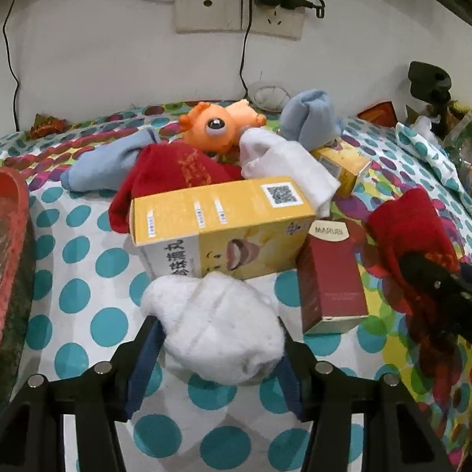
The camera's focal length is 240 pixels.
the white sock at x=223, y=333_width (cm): 4
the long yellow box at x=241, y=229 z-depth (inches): 4
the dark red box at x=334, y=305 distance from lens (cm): 10
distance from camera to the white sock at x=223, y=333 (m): 0.09
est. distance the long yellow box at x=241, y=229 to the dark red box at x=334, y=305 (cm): 6
